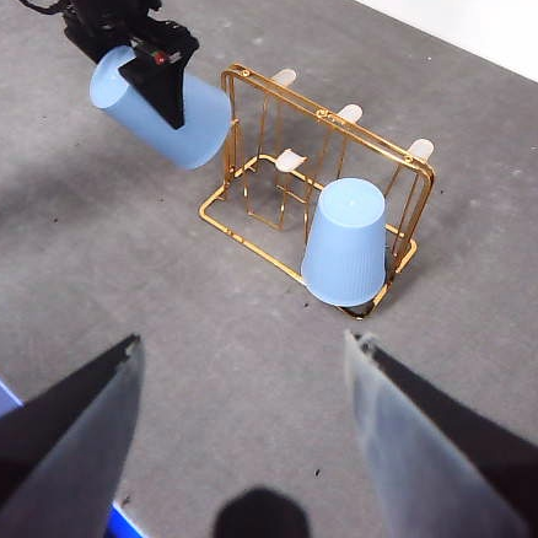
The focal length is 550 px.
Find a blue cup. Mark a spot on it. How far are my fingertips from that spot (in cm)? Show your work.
Where the fingertips would meet: pixel (253, 348), depth: about 13.4 cm
Blue cup: pixel (344, 273), depth: about 49.0 cm
Forward = object depth - fingertip depth = 49.0 - 13.4 = 35.6 cm
Right of the fingertips: about 8.0 cm
Down from the fingertips: about 0.2 cm
Total distance = sqrt(forward^2 + right^2 + down^2) = sqrt(35.6^2 + 8.0^2 + 0.2^2) = 36.5 cm
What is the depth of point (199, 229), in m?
0.62
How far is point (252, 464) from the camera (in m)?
0.48
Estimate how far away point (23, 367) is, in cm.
52.1
